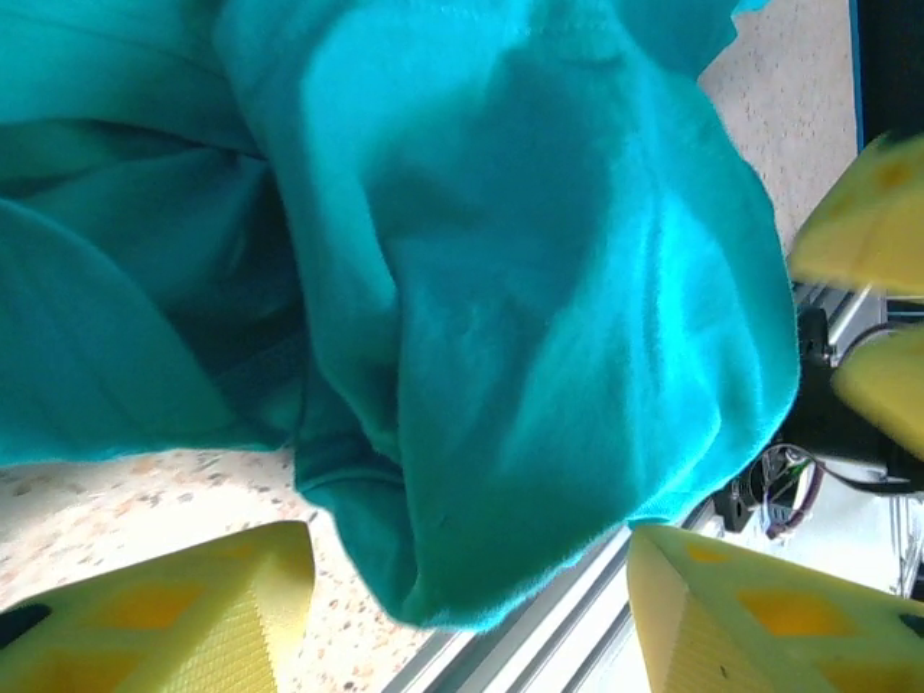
For alignment with the teal t-shirt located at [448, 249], how should the TCP move across and up or down in its own frame? Give it in inches. Answer: left by 0.2 in, up by 1.7 in
How far from the camera would you say the teal t-shirt is? Give it in inches. Answer: 4.0 in
